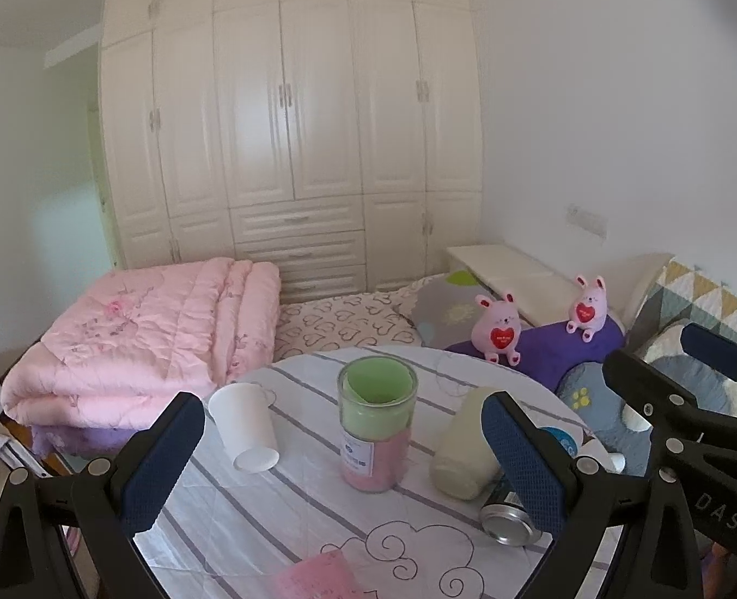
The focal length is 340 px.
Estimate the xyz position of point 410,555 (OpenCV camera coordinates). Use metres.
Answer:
(0.043, 0.226, 0.233)

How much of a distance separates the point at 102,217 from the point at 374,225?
228.9 centimetres

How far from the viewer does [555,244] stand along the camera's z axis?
141.5 centimetres

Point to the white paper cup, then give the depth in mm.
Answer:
[245,425], 316 mm

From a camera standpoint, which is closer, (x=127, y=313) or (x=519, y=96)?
(x=127, y=313)

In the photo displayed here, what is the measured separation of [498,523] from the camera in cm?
22.6

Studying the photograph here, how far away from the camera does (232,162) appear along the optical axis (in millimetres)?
1696

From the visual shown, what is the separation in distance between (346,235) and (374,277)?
33.0 cm

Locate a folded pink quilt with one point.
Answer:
(147, 343)

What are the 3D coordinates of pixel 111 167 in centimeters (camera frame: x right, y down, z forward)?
(-157.5, -83.0, 151.0)

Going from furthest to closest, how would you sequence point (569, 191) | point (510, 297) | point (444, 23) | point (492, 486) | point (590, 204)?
point (444, 23) → point (569, 191) → point (590, 204) → point (510, 297) → point (492, 486)

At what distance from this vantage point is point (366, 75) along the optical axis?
161.7cm

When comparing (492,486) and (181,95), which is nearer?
(492,486)

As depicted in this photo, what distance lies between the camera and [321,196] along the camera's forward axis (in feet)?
6.177

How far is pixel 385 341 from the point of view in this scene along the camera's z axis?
4.341 feet

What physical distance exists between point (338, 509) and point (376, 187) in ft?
6.085

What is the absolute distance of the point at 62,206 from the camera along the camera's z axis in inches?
67.44

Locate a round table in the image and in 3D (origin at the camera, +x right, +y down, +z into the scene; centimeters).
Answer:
(218, 539), at (-13.7, 23.0, 23.5)

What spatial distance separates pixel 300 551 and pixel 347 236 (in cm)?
187.7

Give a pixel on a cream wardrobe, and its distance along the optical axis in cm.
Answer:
(288, 103), 161.5 cm

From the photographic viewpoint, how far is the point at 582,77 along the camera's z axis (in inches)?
37.37

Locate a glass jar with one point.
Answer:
(376, 425)
